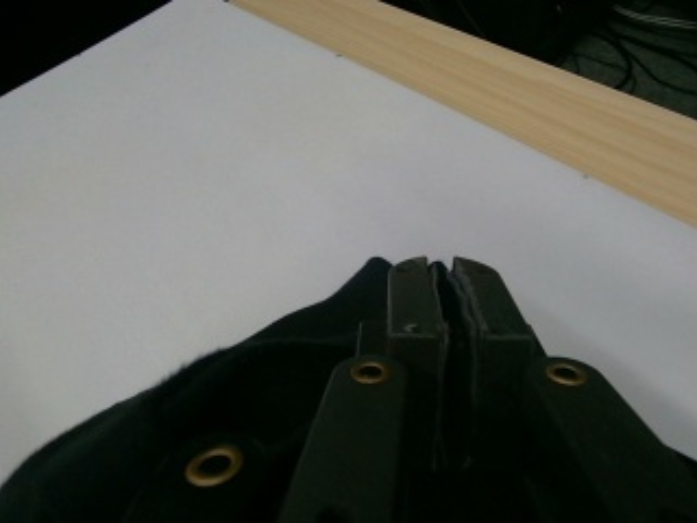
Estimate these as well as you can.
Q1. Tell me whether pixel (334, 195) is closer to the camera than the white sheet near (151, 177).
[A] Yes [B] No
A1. [A]

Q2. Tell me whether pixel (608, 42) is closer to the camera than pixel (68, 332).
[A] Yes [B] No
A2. [B]

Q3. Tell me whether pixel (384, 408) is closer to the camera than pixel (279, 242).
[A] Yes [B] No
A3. [A]

